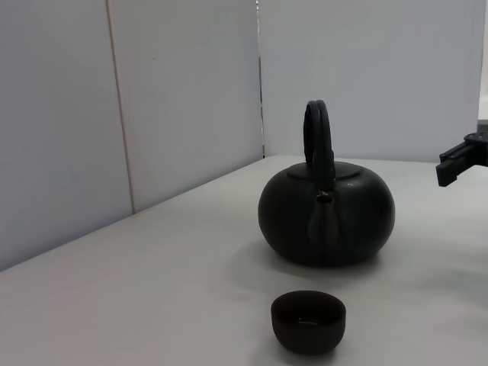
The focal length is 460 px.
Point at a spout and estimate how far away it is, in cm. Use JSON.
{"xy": [322, 228], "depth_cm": 40.1}
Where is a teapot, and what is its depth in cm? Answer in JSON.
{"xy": [325, 210], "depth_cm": 37.6}
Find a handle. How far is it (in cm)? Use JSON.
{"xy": [319, 154], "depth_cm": 41.4}
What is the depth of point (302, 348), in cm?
31.1
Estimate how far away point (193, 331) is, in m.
0.356
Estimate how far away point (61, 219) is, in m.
0.558
